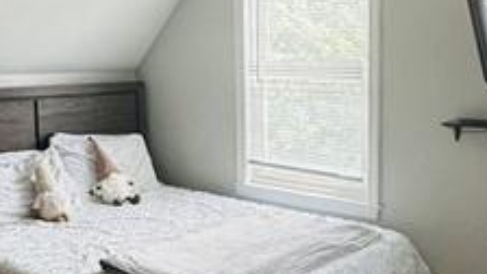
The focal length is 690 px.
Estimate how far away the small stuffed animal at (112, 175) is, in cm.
379.9
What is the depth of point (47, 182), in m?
3.459
